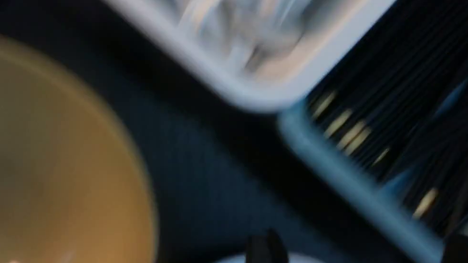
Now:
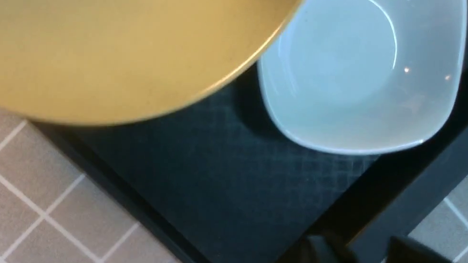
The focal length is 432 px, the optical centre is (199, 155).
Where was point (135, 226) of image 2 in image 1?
out of view
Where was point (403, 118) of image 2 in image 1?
out of view
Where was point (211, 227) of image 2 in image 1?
out of view
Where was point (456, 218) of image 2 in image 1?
out of view
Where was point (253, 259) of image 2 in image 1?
out of view
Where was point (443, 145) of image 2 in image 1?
out of view
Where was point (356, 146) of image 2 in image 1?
out of view
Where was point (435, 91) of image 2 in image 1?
out of view
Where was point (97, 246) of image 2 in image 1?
out of view
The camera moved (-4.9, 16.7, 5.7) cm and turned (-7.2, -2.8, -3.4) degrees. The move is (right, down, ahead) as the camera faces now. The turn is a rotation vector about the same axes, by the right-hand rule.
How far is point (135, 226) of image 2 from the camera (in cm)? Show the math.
In image 1: out of view, so can't triangulate
Depth by eye ≈ 29.3 cm
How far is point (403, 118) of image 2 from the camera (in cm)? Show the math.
In image 1: out of view, so can't triangulate
Depth by eye ≈ 27.7 cm
